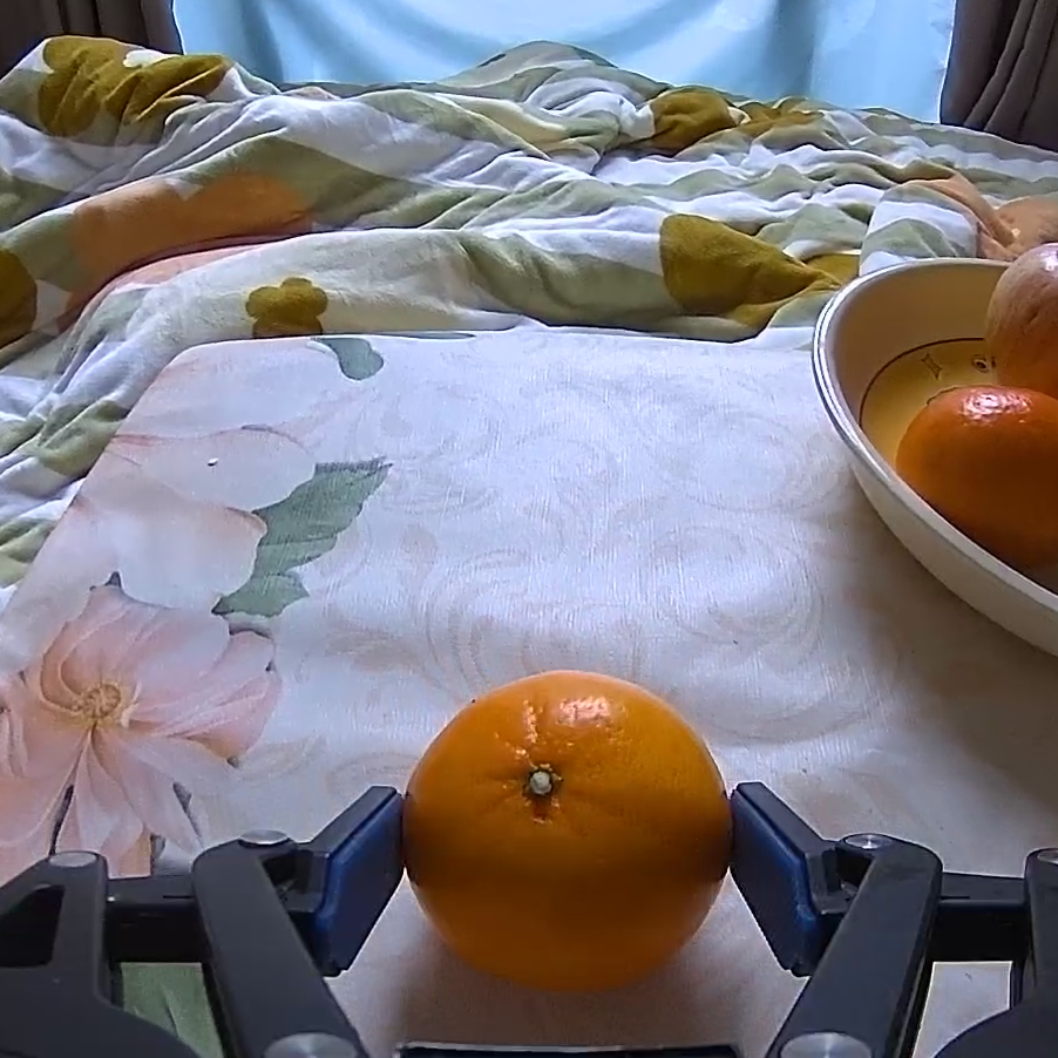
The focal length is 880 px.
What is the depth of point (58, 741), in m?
0.186
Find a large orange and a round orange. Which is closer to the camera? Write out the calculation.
Large orange: pixel (565, 811), depth ≈ 11.9 cm
Round orange: pixel (1002, 461), depth ≈ 18.3 cm
Compare the depths: 11.9 < 18.3
Closer: large orange
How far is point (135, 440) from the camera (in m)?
0.262
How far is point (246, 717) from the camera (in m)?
0.193
